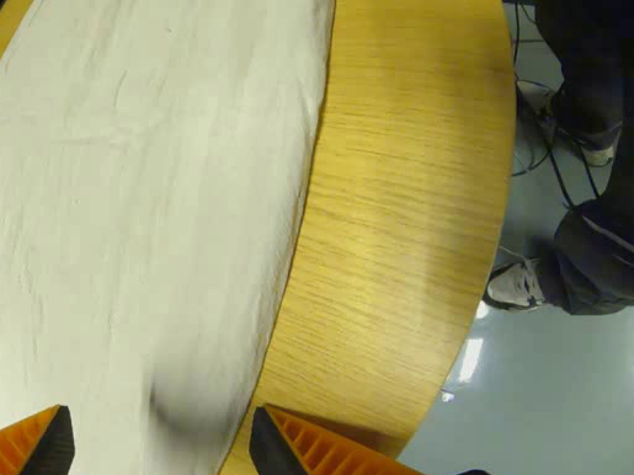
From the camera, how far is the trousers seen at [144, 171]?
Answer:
174 millimeters
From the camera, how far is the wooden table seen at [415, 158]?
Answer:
129 millimeters
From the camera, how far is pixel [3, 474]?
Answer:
61 millimeters
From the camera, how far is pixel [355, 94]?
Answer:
138 millimeters
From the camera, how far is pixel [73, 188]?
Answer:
198 millimeters
